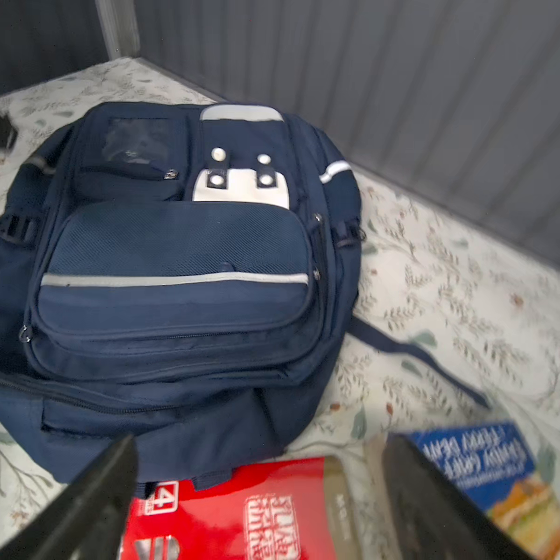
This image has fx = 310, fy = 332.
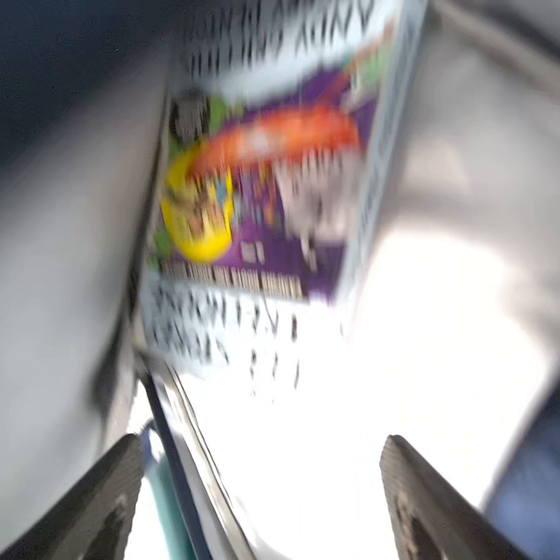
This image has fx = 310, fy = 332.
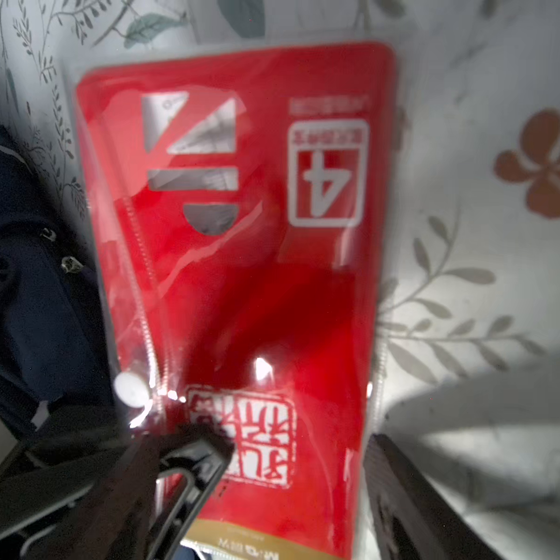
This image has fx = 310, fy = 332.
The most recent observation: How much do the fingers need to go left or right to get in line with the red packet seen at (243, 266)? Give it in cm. Left: 0.5 centimetres
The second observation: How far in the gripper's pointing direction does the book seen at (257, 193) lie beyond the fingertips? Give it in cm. 10.3 centimetres
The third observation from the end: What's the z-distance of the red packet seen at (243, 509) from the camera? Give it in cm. 22.6 centimetres
